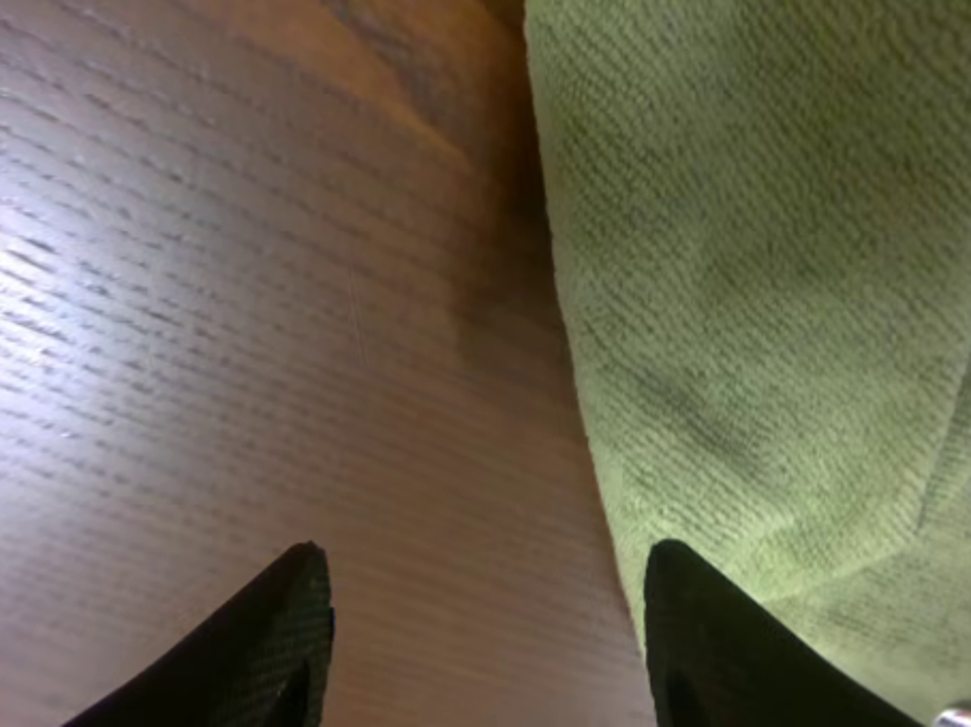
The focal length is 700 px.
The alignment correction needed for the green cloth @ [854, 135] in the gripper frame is 6.5 cm right and 5.4 cm up.
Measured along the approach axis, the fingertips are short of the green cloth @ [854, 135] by 5.3 cm.
